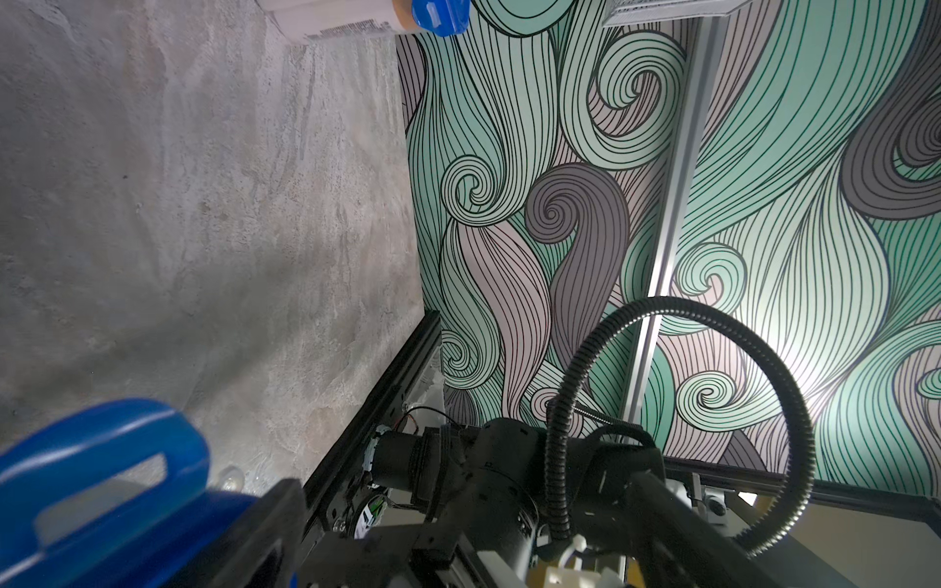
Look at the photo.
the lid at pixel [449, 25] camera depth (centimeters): 23.3
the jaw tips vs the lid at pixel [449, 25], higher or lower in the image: lower
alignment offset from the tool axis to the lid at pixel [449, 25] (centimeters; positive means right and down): -1.0, -14.5
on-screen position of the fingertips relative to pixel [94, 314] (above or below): below
